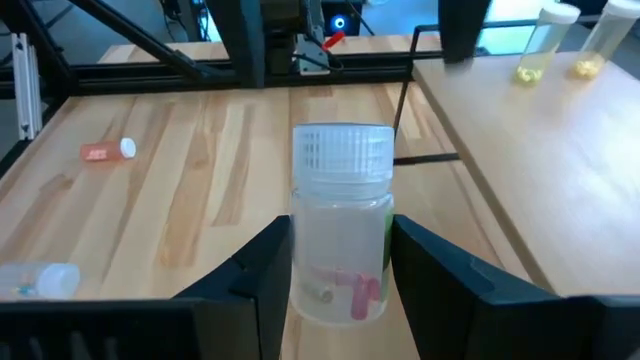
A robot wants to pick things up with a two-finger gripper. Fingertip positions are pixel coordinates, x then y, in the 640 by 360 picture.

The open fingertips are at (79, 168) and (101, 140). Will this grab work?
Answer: Yes

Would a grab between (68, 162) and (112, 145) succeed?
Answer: No

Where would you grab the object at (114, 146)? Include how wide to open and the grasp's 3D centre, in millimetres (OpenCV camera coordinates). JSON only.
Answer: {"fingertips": [[77, 154], [142, 148]], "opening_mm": 87, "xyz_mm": [-284, -34, 441]}

